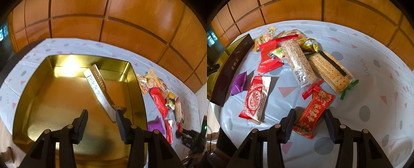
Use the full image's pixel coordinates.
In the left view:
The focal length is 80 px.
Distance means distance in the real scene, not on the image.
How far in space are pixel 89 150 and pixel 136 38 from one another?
505 millimetres

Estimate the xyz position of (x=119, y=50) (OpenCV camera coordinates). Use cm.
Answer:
(8.9, -19.8, 35.8)

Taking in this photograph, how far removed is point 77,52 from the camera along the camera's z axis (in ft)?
0.981

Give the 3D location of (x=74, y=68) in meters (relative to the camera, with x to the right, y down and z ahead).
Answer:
(-0.090, -0.070, 0.244)

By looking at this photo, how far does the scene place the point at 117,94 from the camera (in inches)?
8.44

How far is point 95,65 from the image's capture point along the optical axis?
0.751 ft

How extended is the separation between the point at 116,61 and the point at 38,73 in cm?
23.7

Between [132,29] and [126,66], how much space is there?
26.3cm

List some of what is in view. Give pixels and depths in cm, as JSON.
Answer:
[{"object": "gold tin", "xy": [38, 90], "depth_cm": 18.0}, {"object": "white-and-gold packet", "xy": [98, 89], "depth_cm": 19.1}]

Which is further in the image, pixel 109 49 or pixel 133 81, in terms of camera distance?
pixel 109 49

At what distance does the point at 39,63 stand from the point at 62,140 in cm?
32.6

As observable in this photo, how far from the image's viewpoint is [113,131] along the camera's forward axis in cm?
16.1

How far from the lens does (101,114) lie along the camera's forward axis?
180mm

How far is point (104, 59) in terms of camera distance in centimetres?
22.4

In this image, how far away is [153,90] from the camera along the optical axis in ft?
0.759

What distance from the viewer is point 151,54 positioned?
1.236ft

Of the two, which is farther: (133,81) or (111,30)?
(111,30)

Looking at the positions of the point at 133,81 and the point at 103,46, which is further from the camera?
the point at 103,46
